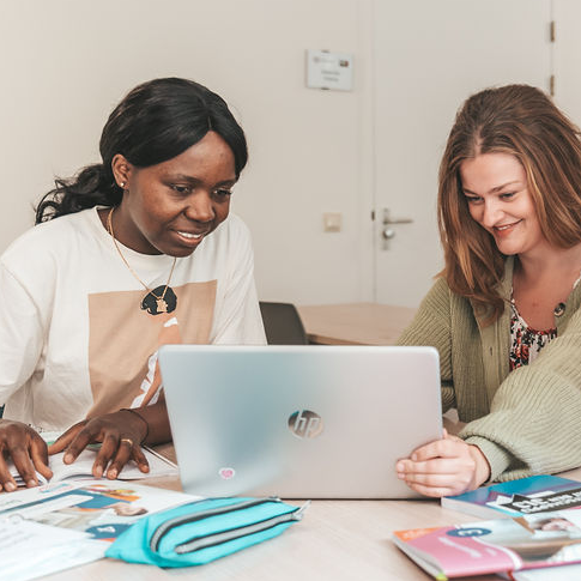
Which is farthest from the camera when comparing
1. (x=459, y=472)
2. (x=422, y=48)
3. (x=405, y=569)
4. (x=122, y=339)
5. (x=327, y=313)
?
(x=422, y=48)

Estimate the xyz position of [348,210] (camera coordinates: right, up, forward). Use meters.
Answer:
(0.26, 0.37, 3.90)

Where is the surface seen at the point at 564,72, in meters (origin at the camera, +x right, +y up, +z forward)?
(1.42, 1.13, 4.37)

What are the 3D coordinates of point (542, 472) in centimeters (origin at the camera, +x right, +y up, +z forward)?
(32, -23, 108)

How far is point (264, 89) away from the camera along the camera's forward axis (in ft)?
12.2

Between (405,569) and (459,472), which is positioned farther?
(459,472)

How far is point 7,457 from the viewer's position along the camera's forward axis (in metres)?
1.13

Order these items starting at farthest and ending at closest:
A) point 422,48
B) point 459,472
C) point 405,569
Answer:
point 422,48, point 459,472, point 405,569

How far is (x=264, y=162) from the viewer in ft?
12.2

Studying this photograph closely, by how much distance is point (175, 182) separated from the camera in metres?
1.39

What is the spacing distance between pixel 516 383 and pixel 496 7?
3.45 metres

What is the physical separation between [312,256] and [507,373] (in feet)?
7.79

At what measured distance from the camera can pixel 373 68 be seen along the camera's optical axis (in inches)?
154

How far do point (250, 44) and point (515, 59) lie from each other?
4.65ft

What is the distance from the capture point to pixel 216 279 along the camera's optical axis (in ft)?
5.28

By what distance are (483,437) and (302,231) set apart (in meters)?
2.80

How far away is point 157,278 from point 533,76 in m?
3.32

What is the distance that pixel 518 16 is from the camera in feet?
13.9

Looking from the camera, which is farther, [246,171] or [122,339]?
[246,171]

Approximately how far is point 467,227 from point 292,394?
0.72m

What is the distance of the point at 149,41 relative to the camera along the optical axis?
351 cm

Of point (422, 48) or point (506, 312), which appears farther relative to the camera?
point (422, 48)

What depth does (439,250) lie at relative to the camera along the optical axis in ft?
13.3
